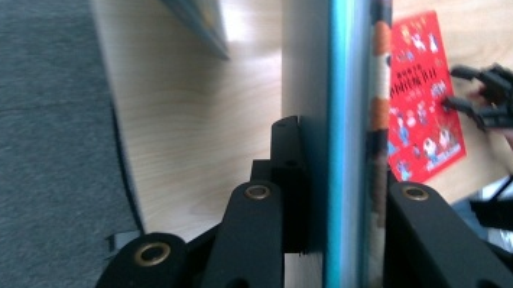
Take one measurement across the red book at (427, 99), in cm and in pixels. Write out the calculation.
Real size ≈ 25.9 cm
Edges: (427, 12), (427, 178)
Size in the image = 178 - 12 = 166 px
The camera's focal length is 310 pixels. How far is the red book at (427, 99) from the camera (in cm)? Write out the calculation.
Distance from the camera = focal length × real size / size in the image = 310 × 25.9 / 166 = 48.4 cm
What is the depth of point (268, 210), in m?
0.068
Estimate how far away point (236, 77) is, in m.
0.355
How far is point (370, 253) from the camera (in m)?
0.061
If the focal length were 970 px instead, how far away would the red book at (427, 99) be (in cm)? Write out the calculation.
Distance from the camera = focal length × real size / size in the image = 970 × 25.9 / 166 = 151.3 cm
